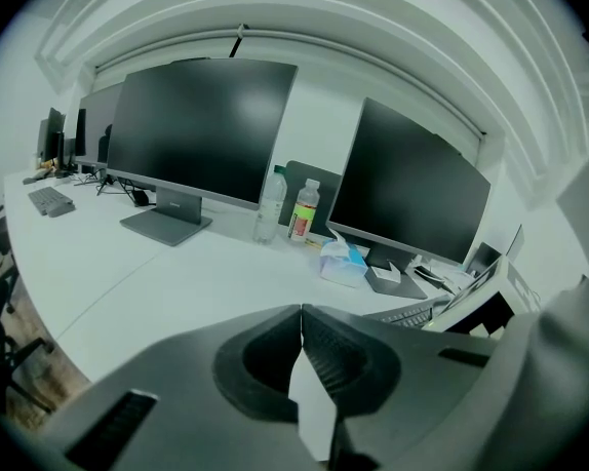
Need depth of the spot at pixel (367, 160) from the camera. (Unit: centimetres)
30.0
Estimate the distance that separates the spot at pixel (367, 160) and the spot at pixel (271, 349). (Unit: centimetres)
36.5
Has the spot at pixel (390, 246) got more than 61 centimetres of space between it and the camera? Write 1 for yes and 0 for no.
0
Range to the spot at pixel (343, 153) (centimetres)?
71.1
